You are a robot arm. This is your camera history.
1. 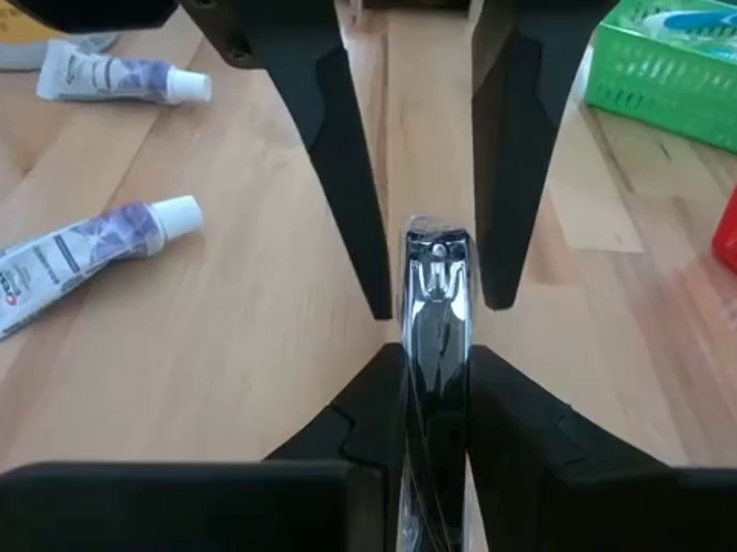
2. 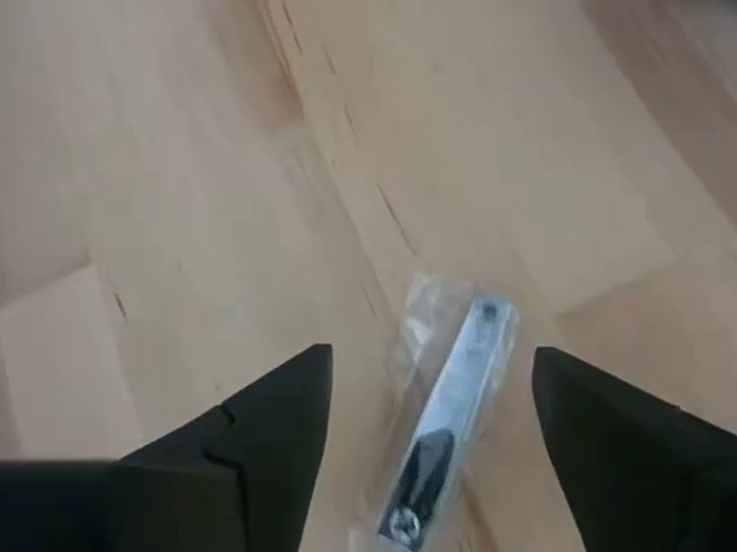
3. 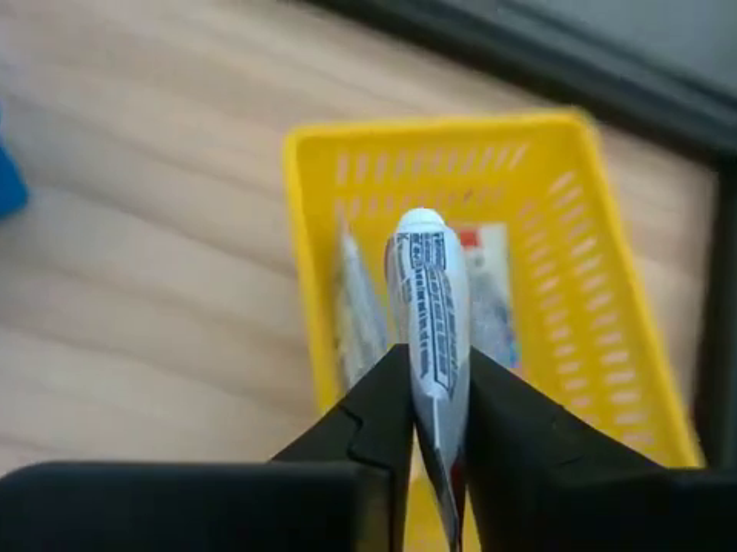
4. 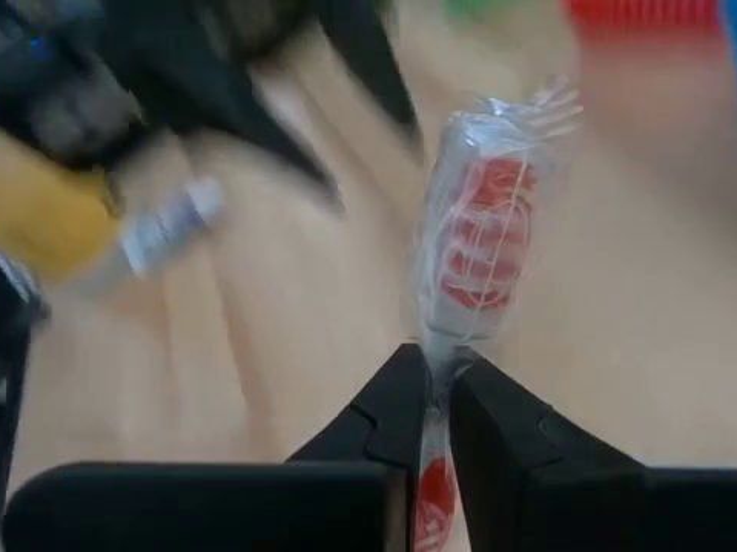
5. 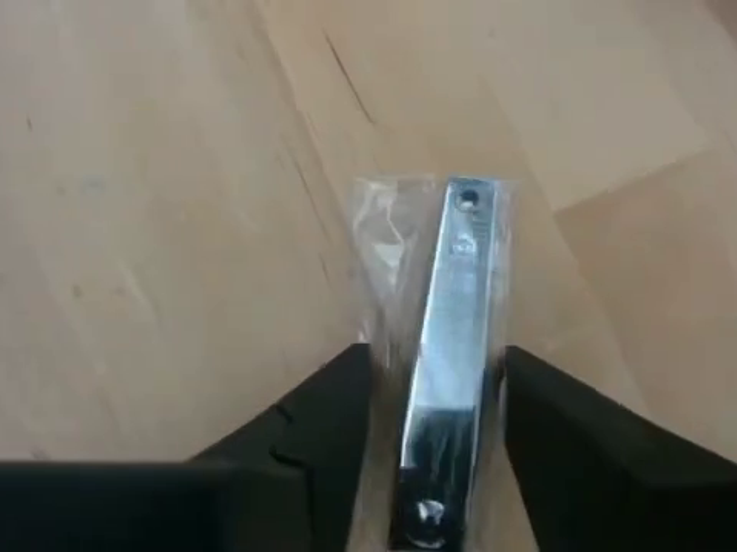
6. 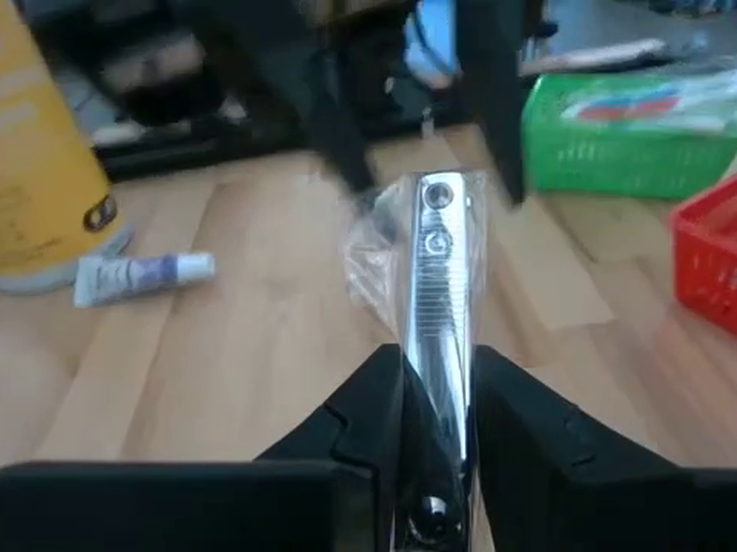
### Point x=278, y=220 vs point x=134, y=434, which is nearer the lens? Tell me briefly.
point x=134, y=434

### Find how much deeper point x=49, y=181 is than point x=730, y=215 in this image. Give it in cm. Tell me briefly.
Roughly 7.4 cm farther from the camera.

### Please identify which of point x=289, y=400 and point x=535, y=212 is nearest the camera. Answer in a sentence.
I'd say point x=289, y=400.

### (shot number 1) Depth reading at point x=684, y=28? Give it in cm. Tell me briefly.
Around 33.2 cm.

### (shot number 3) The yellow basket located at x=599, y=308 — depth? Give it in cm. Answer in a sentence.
It's about 18.3 cm away.

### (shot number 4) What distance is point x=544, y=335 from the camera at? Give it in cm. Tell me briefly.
Close to 22.6 cm.

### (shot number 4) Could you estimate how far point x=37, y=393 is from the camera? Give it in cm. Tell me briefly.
Maybe 40.6 cm.

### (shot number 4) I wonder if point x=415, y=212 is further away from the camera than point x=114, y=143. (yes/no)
yes

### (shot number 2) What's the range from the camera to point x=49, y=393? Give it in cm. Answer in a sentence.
It's 17.5 cm away.

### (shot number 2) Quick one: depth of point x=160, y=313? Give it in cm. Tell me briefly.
Looks like 17.6 cm.

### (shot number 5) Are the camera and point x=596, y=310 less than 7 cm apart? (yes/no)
no

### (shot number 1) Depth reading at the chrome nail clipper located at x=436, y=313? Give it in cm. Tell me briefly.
10.3 cm, roughly.

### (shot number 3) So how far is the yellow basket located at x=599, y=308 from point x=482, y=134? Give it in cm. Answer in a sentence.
They're about 7.9 cm apart.

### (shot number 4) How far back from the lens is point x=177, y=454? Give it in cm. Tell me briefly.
29.7 cm or so.

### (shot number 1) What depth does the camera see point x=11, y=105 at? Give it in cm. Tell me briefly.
About 30.1 cm.

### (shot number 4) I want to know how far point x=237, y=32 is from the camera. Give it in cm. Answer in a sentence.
It's 18.8 cm away.

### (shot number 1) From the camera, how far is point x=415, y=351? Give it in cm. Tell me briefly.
Somewhere near 10.1 cm.

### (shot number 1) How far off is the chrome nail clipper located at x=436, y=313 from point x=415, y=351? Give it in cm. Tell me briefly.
Roughly 0.9 cm.

